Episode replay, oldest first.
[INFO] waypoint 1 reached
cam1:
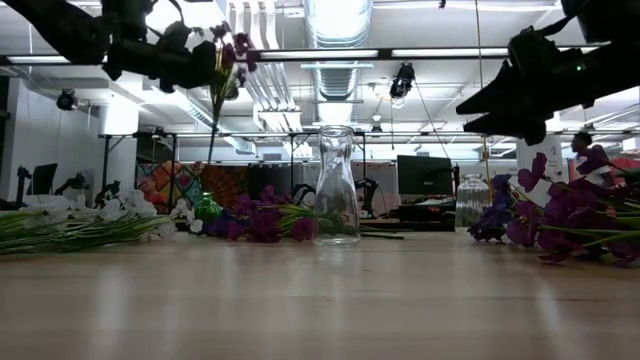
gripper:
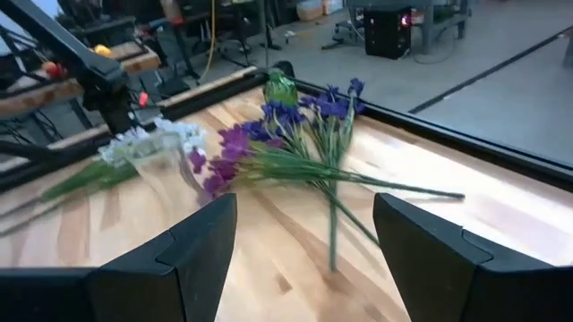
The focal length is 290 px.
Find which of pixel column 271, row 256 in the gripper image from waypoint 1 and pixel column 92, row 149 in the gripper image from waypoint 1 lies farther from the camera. pixel column 92, row 149 in the gripper image from waypoint 1
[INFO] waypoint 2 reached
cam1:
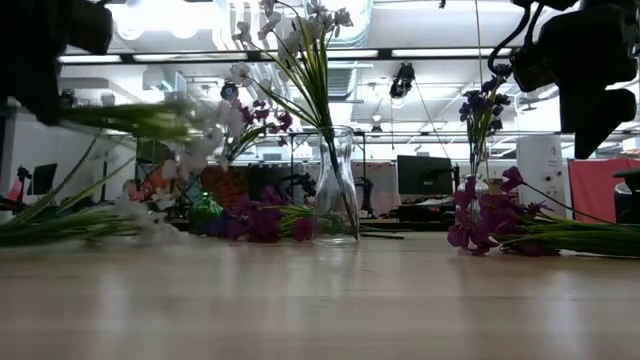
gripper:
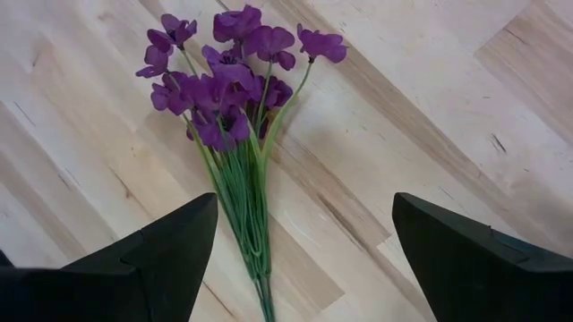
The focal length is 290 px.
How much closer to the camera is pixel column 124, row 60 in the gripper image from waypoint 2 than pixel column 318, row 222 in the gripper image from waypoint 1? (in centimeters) 6.9
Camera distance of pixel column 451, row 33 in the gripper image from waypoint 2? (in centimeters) 18.2
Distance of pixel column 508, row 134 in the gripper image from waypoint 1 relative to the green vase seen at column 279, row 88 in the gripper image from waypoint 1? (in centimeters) 174.1
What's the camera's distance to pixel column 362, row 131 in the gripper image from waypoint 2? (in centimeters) 20.6
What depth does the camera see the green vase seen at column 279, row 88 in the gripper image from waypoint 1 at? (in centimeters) 55.3
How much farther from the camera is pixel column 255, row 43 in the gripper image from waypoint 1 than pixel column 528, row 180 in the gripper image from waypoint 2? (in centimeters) 358.8
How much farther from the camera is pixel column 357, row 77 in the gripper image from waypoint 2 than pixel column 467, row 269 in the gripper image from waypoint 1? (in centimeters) 14.0
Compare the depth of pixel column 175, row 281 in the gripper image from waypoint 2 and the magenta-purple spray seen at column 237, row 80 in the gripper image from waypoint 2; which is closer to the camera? pixel column 175, row 281 in the gripper image from waypoint 2
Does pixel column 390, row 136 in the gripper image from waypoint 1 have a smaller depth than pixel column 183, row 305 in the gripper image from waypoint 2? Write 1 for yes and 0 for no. 0
